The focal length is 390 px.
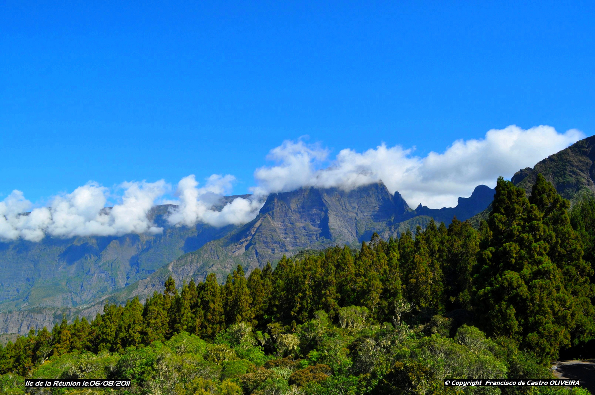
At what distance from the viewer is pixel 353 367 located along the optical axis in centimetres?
3419

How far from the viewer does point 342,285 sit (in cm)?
7250

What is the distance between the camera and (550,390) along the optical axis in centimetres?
2431

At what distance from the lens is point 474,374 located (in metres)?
26.2

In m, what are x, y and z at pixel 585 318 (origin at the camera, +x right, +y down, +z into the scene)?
(28.90, 12.09, 39.38)

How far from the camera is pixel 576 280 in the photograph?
42531mm

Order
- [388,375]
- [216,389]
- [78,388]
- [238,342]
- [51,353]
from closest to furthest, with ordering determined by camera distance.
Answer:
[388,375] < [216,389] < [78,388] < [238,342] < [51,353]

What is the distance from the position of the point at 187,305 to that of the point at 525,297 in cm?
5564

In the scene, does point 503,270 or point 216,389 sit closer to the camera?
point 216,389

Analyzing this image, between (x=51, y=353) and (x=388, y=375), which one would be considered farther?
(x=51, y=353)

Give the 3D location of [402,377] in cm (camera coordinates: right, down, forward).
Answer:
(618, 1063, 2316)

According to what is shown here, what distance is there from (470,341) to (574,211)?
1647 inches

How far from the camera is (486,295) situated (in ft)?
131

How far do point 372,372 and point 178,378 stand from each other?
18.2 m

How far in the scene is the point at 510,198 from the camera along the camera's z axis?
44.0 meters

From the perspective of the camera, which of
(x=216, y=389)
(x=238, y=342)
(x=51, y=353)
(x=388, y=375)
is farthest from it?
(x=51, y=353)

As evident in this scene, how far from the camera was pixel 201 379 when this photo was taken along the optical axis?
3381 cm

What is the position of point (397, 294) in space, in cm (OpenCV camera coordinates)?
(1638, 1596, 6425)

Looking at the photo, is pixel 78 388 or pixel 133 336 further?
pixel 133 336

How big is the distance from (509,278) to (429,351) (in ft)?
49.3

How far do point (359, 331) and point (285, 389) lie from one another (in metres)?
22.1

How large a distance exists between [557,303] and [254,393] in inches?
1171

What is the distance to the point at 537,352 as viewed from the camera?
35531mm
